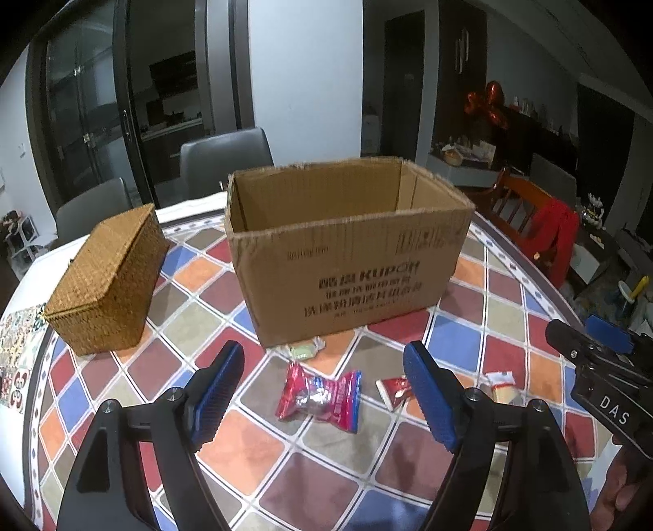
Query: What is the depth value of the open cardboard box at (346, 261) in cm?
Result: 20.8 cm from the camera.
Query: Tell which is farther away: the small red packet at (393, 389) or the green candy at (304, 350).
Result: Probably the green candy.
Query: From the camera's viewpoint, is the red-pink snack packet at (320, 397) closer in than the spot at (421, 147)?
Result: Yes.
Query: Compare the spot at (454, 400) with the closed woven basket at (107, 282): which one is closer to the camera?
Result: The spot at (454, 400), by the look of it.
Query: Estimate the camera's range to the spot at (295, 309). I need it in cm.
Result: 23.2 cm from the camera.
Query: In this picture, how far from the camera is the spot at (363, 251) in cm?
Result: Approximately 20.5 cm.
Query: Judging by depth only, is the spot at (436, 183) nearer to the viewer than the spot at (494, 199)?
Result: Yes.
